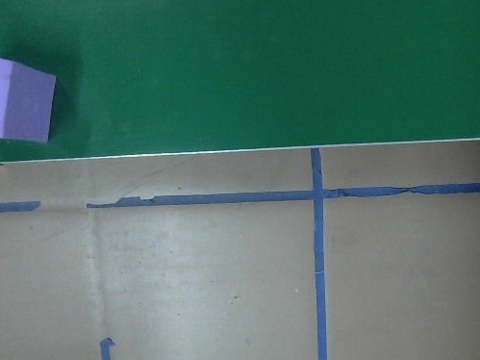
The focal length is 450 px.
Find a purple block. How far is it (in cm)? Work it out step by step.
Position in the image: (21, 89)
Opposite edges: (16, 138), (23, 65)
Span in the image = sqrt((23 - 16)^2 + (138 - 65)^2) = 73 px
True span: about 5.9 cm
Depth = focal length * true span / span in the image = 450 * 5.9 / 73 = 36.4 cm
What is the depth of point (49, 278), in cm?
49.8
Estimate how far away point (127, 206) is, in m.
0.482
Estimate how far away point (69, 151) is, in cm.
39.7
